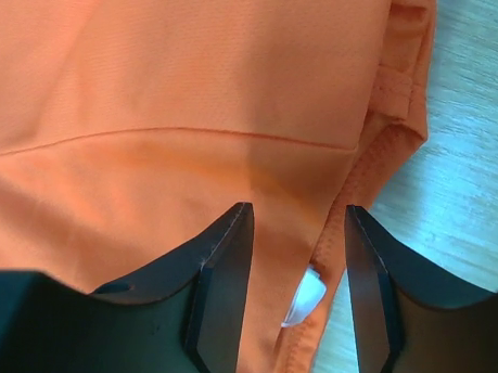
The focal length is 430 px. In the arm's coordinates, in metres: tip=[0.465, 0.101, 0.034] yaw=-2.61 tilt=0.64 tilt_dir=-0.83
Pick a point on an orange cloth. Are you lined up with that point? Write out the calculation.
Orange cloth: pixel (158, 73)
Spot straight below the gripper: (297, 210)
Gap right in the picture: about -0.046 m
Gap up in the picture: about 0.048 m
Picture right, in the arm's axes = (cos(yaw), sin(yaw)) = (cos(-2.61), sin(-2.61)) = (-0.862, -0.507)
Picture up, in the arm's axes = (-sin(yaw), cos(yaw)) = (0.507, -0.862)
Move = gap right * picture right + gap up * picture up = -0.046 * (-0.862, -0.507) + 0.048 * (0.507, -0.862) = (0.064, -0.018) m
New position = tip + move = (0.465, 0.101) + (0.064, -0.018) = (0.529, 0.083) m
Length of the move = sqrt(0.064^2 + (-0.018)^2) = 0.066 m
Lined up (within 0.02 m)? 0.066 >= 0.02, so no
